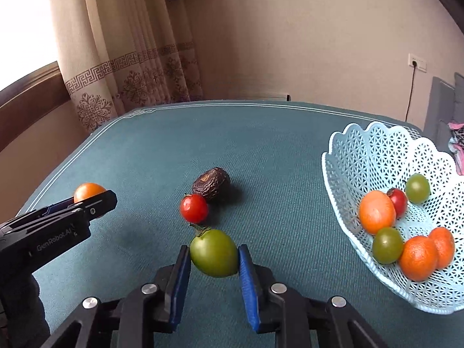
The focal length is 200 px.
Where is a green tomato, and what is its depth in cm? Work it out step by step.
Pixel: (213, 249)
Opposite edges: (190, 253), (237, 253)
Span in pixels = 237 - 190 = 47 px
Real span ≈ 2.7 cm
Depth = focal length × real span / span in pixels = 200 × 2.7 / 47 = 11.5 cm
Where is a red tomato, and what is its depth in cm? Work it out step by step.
Pixel: (193, 206)
Opposite edges: (179, 208), (208, 208)
Span in pixels = 208 - 179 = 29 px
Real span ≈ 2.6 cm
Depth = focal length × real span / span in pixels = 200 × 2.6 / 29 = 17.9 cm
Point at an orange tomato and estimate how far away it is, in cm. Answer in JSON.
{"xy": [377, 213], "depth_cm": 12.4}
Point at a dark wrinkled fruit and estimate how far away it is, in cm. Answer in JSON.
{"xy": [213, 183], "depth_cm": 19.1}
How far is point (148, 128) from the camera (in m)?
0.372
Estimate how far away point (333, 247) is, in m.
0.148
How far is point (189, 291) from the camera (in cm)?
14.7
